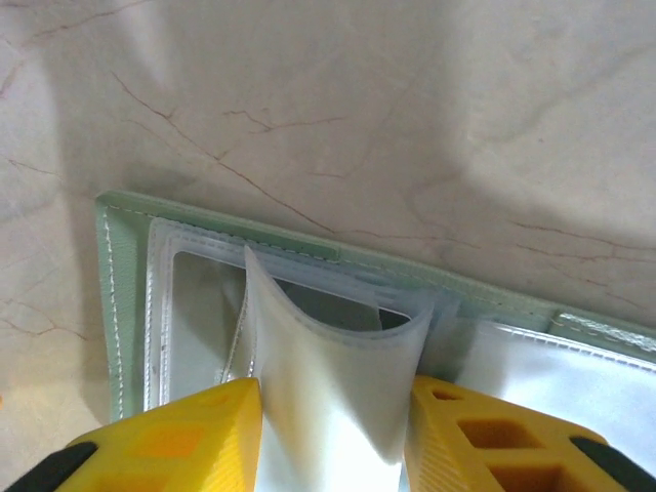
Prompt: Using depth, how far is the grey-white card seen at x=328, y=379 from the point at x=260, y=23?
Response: 7.3 centimetres

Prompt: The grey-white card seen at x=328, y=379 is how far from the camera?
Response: 8.4 centimetres

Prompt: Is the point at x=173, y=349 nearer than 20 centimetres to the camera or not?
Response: Yes

